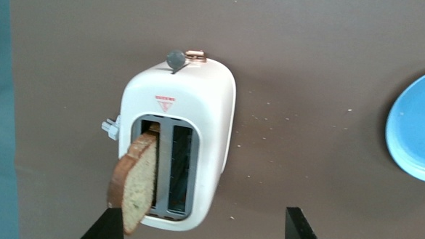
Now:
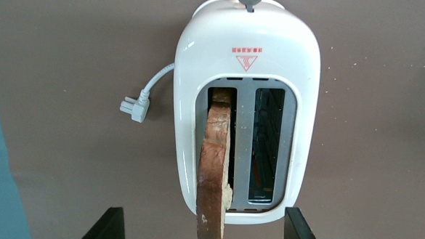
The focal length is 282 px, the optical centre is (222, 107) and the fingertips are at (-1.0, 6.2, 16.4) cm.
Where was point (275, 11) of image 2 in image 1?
[193, 74]
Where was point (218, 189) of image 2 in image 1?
[121, 187]
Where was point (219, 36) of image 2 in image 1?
[147, 86]
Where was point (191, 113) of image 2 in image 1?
[128, 135]
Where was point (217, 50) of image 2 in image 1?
[146, 95]
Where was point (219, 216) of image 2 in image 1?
[120, 206]
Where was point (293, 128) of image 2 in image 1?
[197, 158]
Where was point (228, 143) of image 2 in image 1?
[148, 160]
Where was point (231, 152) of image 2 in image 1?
[156, 170]
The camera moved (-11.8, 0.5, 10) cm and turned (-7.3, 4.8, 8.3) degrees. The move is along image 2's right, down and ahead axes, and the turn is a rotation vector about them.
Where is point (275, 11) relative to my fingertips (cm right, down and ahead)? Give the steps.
Same point in image 1: (193, 74)
Lens distortion: small
Corrected for the turn = (193, 74) rotated by (7.3, -4.8, -8.3) degrees = (161, 43)
Shift in x = 161 - 275 = -114 px
Pixels from centre = 161 - 222 = -61 px
Depth = (focal length · move right - pixels from centre · move ahead) / shift = (282 · (-11.8) - (-61) · 10) / (-114) = (-3327.6 - (-610)) / (-114) = -2717.6 / (-114) = 23.8 cm
Right of the camera = (x - centre x) · depth / focal length = (275 - 222) · 23.8 / 282 = 4.5 cm
Down from the camera = (y - centre y) · depth / focal length = (11 - 107) · 23.8 / 282 = -8.1 cm
From the fingertips = (right, down, depth) - fingertips = (4.5, -8.1, 23.8) - (-1.0, 6.2, 16.4) = (5.5, -14.3, 7.4) cm
Would closing now pinch that exact spot? no
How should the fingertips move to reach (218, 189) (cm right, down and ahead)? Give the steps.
Same point in image 1: (121, 187)
Lens distortion: small
Corrected for the turn = (121, 187) rotated by (7.3, -4.8, -8.3) degrees = (107, 167)
Shift in x = 107 - 218 = -111 px
Pixels from centre = 107 - 222 = -115 px
Depth = (focal length · move right - pixels from centre · move ahead) / shift = (282 · (-11.8) - (-115) · 10) / (-111) = (-3327.6 - (-1150)) / (-111) = -2177.6 / (-111) = 19.6 cm
Right of the camera = (x - centre x) · depth / focal length = (218 - 222) · 19.6 / 282 = -0.3 cm
Down from the camera = (y - centre y) · depth / focal length = (189 - 107) · 19.6 / 282 = 5.7 cm
From the fingertips = (right, down, depth) - fingertips = (-0.3, 5.7, 19.6) - (-1.0, 6.2, 16.4) = (0.7, -0.5, 3.2) cm
Would closing now pinch that exact spot? no
